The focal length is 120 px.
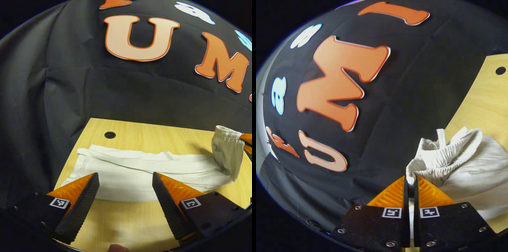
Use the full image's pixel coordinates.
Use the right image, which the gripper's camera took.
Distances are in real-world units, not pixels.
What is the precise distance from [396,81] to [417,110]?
166 mm

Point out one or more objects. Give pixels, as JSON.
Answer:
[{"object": "gathered waistband", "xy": [442, 157]}]

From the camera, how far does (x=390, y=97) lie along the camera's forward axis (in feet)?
1.37

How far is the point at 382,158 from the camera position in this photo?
58.8 centimetres

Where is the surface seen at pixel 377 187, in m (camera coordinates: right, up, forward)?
(-0.063, -0.515, 0.727)

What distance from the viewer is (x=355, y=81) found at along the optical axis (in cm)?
38.6

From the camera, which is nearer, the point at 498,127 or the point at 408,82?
the point at 498,127

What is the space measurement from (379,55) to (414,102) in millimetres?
258

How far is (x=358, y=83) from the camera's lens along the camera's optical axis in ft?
1.28

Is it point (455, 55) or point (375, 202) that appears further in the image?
point (455, 55)

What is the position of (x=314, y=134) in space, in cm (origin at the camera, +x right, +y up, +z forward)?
(-36.5, -4.7, 51.8)

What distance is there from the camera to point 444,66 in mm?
351

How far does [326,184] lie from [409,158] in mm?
786

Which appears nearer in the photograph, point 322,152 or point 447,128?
point 447,128

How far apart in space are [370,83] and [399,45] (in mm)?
204

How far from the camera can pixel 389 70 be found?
0.37m

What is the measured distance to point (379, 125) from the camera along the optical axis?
0.48m

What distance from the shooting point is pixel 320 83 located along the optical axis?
39.2 centimetres
